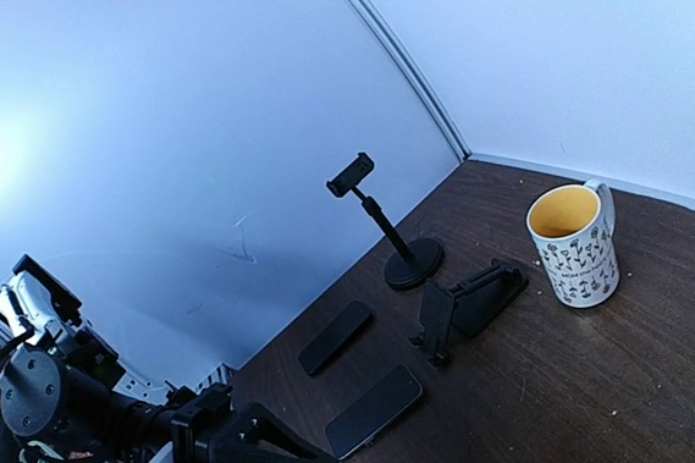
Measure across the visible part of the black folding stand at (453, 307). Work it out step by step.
Real size: about 16.4 cm
Edges: (416, 345), (501, 260)
Size in pixels = sqrt((501 - 416)^2 + (345 - 260)^2) = 120 px
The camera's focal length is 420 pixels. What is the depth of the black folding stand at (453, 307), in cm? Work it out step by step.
Distance from the camera = focal length * real size / size in pixels = 420 * 16.4 / 120 = 57.4 cm
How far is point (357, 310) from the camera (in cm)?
70.2
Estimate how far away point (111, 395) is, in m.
0.27
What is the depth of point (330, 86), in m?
0.76
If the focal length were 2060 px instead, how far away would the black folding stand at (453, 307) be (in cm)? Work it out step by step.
Distance from the camera = focal length * real size / size in pixels = 2060 * 16.4 / 120 = 281.5 cm
